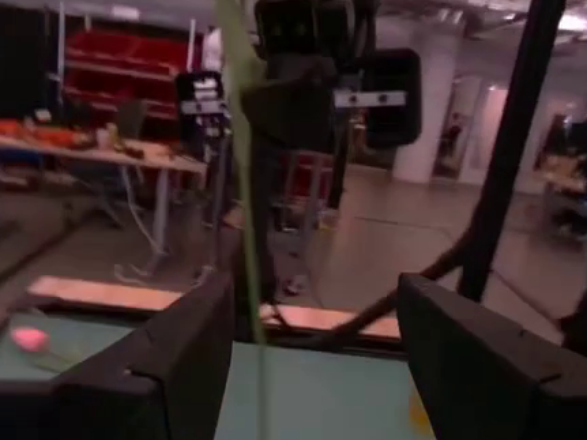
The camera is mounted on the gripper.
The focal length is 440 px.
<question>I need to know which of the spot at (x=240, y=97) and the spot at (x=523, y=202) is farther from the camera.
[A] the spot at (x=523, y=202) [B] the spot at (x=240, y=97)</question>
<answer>A</answer>
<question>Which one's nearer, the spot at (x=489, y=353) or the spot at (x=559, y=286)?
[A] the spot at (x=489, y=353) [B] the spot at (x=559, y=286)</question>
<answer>A</answer>
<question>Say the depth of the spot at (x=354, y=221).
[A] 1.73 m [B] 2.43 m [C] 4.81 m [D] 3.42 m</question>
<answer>C</answer>
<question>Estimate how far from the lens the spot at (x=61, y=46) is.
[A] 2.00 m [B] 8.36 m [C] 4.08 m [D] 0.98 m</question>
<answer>C</answer>
